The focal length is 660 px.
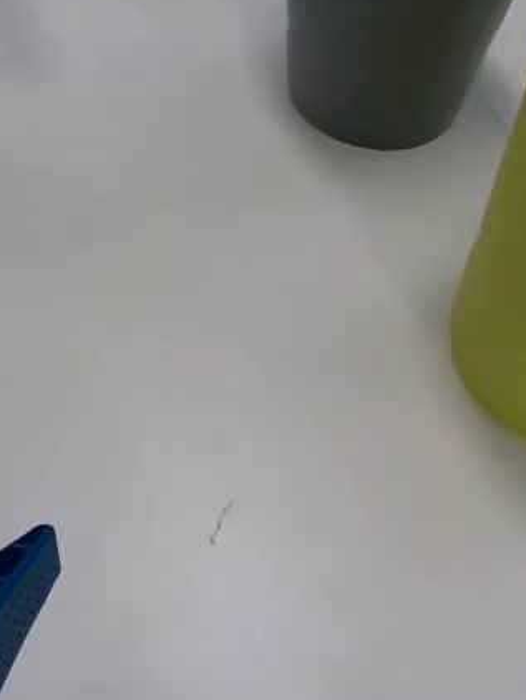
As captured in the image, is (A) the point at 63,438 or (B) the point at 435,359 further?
(B) the point at 435,359

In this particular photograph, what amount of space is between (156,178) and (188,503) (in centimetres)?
26.1

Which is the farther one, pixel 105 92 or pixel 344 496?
pixel 105 92

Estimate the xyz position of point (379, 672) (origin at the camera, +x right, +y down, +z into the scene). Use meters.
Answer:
(0.062, 0.171, 0.341)

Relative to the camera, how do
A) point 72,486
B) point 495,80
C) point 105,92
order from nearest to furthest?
1. point 72,486
2. point 105,92
3. point 495,80

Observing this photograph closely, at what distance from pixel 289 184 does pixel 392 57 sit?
120 mm

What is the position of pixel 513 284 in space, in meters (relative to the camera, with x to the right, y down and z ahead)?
(0.131, -0.034, 0.334)

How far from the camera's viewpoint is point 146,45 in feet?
1.96

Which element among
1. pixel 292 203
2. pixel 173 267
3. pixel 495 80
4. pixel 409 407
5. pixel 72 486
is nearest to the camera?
pixel 72 486

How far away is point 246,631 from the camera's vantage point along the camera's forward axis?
34.8 cm

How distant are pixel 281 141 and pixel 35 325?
25.1 centimetres

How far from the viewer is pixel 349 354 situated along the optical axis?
1.444 feet

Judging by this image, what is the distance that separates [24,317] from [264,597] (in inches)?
9.38

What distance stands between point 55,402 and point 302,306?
17.5 cm

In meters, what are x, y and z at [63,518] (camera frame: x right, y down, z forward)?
(-0.112, 0.095, 0.373)

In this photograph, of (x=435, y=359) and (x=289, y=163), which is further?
(x=289, y=163)

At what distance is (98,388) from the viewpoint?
41.7cm

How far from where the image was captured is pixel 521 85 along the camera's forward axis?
1.976 ft

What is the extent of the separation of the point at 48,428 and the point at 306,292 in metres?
0.19

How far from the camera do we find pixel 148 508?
1.244 ft

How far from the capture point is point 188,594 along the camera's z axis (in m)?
0.36

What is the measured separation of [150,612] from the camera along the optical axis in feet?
1.15

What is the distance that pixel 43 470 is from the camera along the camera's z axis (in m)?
0.39
